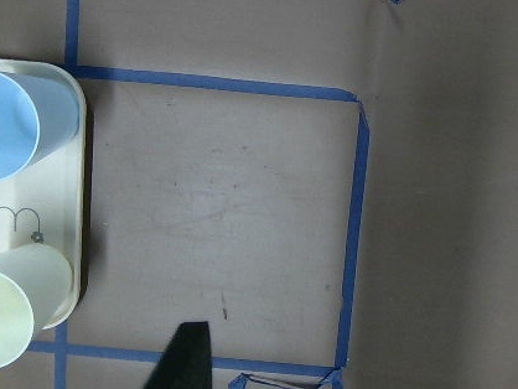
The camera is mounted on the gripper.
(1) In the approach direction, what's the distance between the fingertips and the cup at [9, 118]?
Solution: It's 30.4 centimeters.
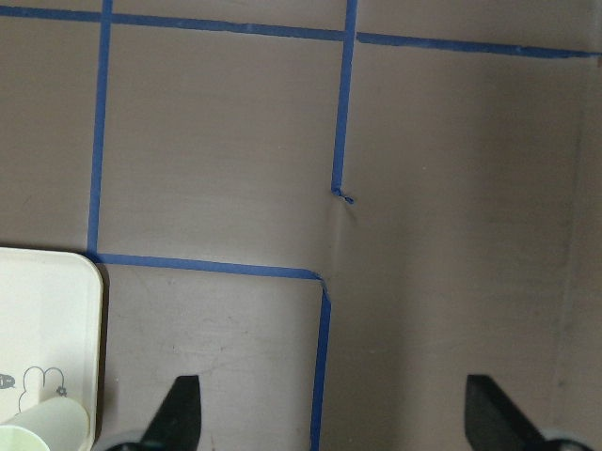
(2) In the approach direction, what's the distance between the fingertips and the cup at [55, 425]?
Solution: It's 21.6 centimeters.
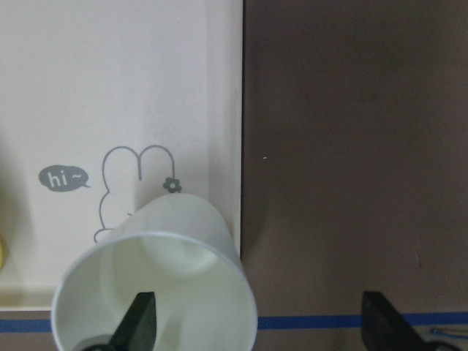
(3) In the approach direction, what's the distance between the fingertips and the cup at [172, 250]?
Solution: It's 5.4 centimeters.
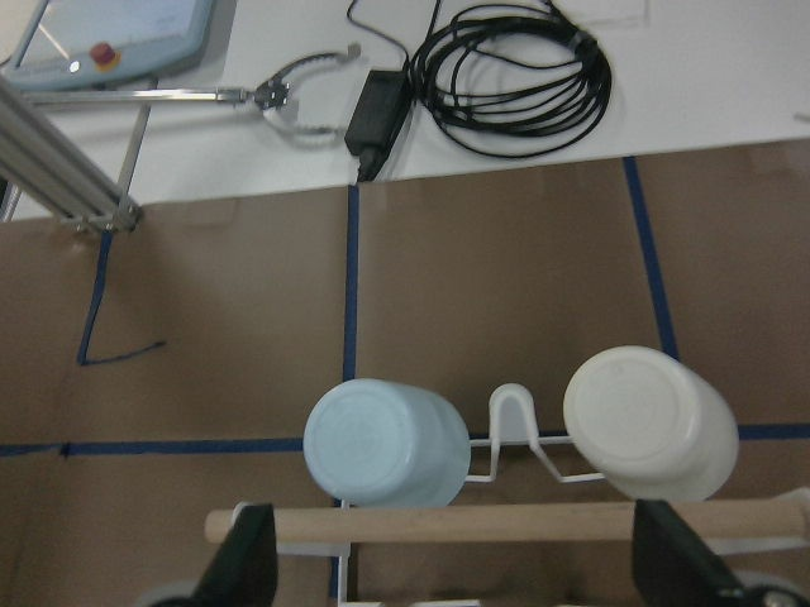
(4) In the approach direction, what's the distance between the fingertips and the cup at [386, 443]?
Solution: It's 10.0 centimeters.
